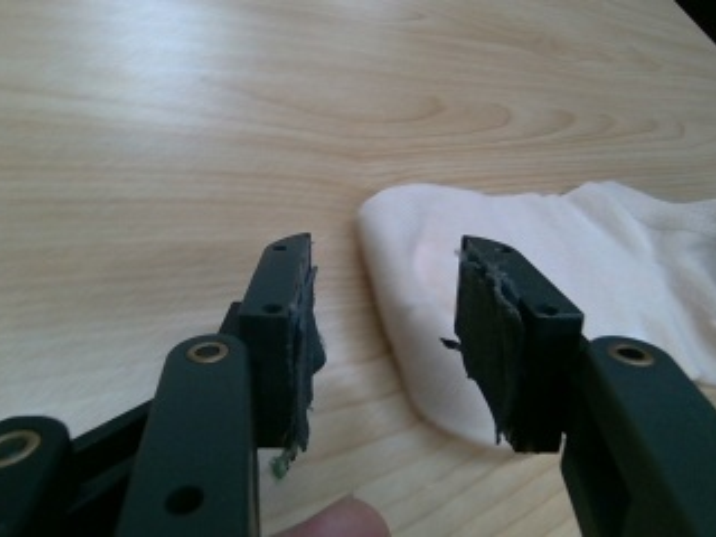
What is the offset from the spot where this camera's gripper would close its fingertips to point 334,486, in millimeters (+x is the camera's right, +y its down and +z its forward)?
(-10, 39, -10)

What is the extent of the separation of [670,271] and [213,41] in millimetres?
191

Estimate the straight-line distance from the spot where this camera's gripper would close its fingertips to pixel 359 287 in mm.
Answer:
21

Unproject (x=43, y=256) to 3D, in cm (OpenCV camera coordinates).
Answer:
(-6.8, -0.3, 10.1)

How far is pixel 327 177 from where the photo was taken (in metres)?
0.151

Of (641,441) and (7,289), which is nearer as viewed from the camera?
(641,441)

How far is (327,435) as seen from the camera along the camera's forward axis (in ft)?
0.358

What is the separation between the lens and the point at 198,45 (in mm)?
156

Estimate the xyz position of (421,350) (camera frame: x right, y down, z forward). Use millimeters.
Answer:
(15, 19, 116)

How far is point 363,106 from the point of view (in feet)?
0.586

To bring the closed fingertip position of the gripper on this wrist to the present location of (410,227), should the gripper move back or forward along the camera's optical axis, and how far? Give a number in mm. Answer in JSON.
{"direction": "forward", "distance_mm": 28}

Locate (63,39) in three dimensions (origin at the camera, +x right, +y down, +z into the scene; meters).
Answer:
(-0.084, -0.065, 0.133)

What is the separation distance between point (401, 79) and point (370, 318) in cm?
11.5

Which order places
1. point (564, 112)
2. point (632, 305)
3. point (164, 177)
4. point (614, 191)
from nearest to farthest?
point (164, 177) → point (632, 305) → point (614, 191) → point (564, 112)

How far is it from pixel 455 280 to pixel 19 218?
108mm

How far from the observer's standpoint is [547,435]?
7.8 centimetres

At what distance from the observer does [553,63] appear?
0.280 m

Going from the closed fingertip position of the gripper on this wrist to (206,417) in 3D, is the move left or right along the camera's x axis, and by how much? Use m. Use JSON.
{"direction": "left", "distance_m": 0.023}

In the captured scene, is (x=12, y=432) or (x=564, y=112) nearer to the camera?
(x=12, y=432)

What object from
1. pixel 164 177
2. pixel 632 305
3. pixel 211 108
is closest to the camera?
pixel 164 177

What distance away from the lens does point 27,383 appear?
0.088m

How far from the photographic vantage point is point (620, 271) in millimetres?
188

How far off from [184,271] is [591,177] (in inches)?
7.54

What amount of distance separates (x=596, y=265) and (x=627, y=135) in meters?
0.129

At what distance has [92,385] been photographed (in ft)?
0.304
